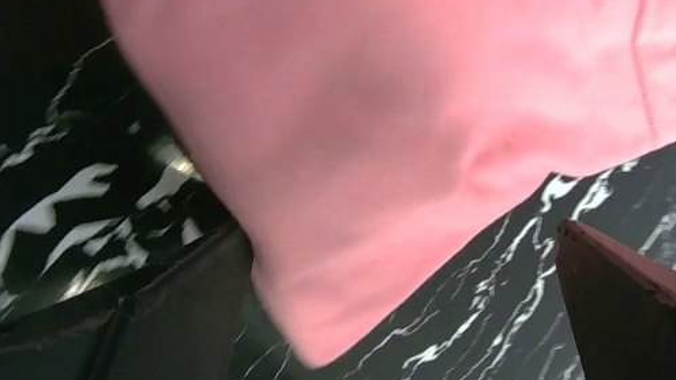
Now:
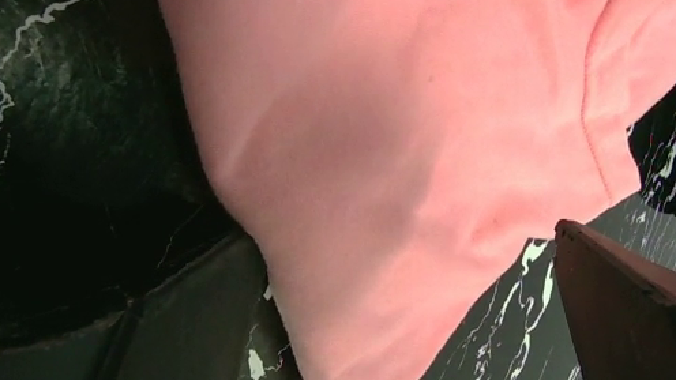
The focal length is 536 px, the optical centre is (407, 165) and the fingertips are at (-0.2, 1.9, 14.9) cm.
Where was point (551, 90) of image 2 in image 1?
out of view
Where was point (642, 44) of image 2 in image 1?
out of view
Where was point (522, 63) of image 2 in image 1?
out of view
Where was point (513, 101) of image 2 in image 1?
[541, 4]
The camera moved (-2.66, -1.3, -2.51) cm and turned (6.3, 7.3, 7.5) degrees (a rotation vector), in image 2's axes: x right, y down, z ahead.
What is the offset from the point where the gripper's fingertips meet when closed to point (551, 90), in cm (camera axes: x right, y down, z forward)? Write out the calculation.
Same point in image 1: out of view, so can't triangulate
Estimated depth: about 22.8 cm
Right of the camera = (x - centre x) * depth / focal length = (551 - 407) * 22.8 / 536 = 6.1 cm
Down from the camera = (y - centre y) * depth / focal length = (90 - 165) * 22.8 / 536 = -3.2 cm
Offset = (right, down, depth) - fingertips = (6.1, -3.2, 22.8) - (-0.2, 1.9, 14.9) = (6.3, -5.1, 7.9) cm
If I closed now, would that point be between the fingertips? no
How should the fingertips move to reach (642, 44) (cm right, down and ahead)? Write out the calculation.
Same point in image 1: out of view, so can't triangulate
Estimated depth: about 29.5 cm
Right of the camera: about 13.1 cm
Down from the camera: about -6.7 cm
Offset = (right, down, depth) - fingertips = (13.1, -6.7, 29.5) - (-0.2, 1.9, 14.9) = (13.3, -8.6, 14.6) cm
If I closed now, would that point be between the fingertips? no
